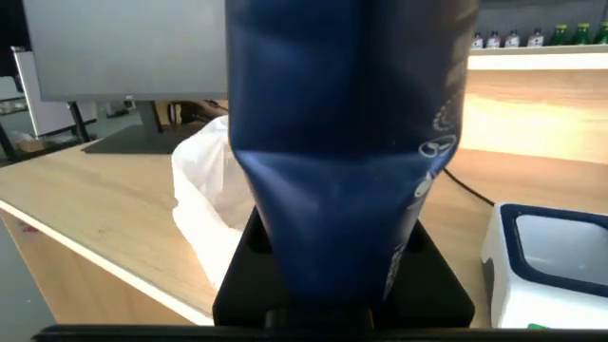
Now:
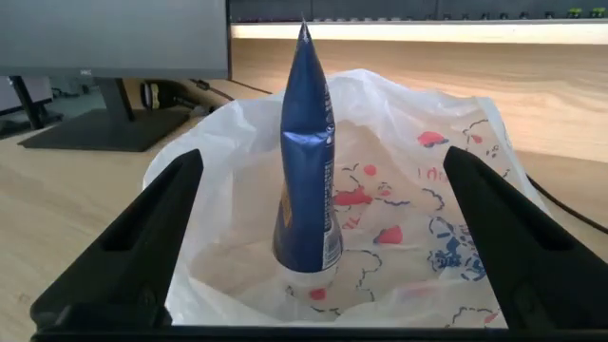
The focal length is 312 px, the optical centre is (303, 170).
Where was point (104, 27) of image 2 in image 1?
[143, 65]
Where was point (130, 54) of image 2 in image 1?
[161, 83]
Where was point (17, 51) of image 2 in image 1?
[83, 84]
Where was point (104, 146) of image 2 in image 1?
[141, 150]
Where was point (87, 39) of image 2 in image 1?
[131, 74]
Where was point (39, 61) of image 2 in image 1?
[97, 90]
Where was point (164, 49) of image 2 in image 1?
[184, 79]
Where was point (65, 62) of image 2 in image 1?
[115, 90]
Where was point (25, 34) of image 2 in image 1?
[89, 72]
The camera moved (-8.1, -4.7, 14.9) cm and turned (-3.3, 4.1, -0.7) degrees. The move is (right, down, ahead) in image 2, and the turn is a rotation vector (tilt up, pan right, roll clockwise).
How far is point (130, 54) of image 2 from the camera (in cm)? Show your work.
Match in image 1: (161, 83)
Lens distortion: small
Without the rotation = (161, 83) rotated by (3.3, -4.1, 0.7) degrees = (131, 58)
Shift in y = 58 - 54 = 4 px, too small to triangulate
Depth by eye: about 46.5 cm
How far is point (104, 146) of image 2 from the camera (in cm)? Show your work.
Match in image 1: (141, 150)
Lens distortion: small
Without the rotation = (141, 150) rotated by (3.3, -4.1, 0.7) degrees = (111, 128)
Shift in y = 128 - 146 = -18 px
Pixels from centre = 128 - 170 = -42 px
Depth = (focal length * move down - pixels from centre * move ahead) / shift = (312 * (-4.7) - (-42) * 14.9) / (-18) = (-1466.4 - (-625.8)) / (-18) = -840.6 / (-18) = 46.7 cm
